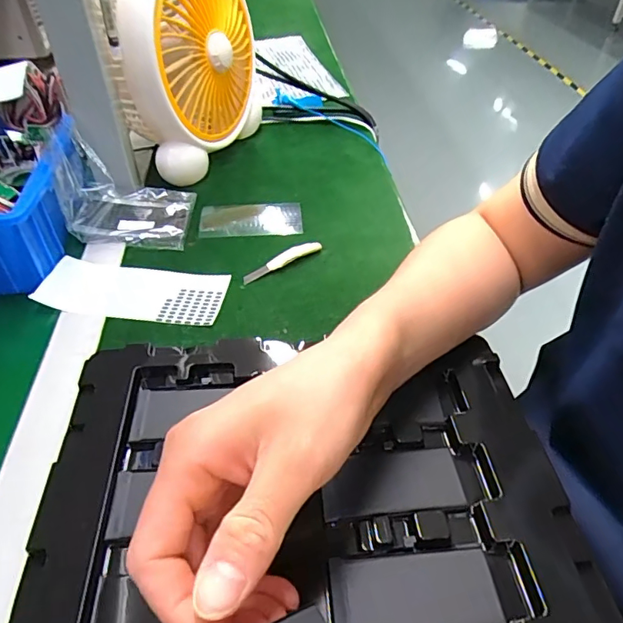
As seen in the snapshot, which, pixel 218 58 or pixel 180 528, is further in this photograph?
pixel 218 58

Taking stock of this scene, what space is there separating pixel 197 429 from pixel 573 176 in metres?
0.26

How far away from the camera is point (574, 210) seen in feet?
0.98

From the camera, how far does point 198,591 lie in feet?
0.51

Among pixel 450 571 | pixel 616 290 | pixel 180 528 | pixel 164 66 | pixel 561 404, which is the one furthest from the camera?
pixel 164 66

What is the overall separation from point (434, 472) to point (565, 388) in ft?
0.33

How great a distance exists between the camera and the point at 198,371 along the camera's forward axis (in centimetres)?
32.1

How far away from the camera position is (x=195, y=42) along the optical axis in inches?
20.60

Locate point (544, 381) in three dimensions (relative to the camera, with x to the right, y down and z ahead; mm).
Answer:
(174, 53, 367)

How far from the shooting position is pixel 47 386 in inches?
14.83

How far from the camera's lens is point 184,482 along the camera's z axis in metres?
0.18

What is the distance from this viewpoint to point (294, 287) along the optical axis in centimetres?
45.2

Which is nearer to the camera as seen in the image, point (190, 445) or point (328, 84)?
point (190, 445)

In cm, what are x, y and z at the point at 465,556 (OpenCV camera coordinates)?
(7.6, 12.0, 24.1)

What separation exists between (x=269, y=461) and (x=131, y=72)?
44.3 centimetres

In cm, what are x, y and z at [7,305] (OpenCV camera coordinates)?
(-26.1, -0.5, 42.2)

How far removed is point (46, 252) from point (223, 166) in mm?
231

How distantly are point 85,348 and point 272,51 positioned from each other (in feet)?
2.49

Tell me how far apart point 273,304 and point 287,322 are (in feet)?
0.08

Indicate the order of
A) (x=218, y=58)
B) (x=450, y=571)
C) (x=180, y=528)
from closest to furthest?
(x=180, y=528)
(x=450, y=571)
(x=218, y=58)

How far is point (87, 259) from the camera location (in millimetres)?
477

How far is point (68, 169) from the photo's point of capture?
0.47 meters

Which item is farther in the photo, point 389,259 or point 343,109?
point 343,109
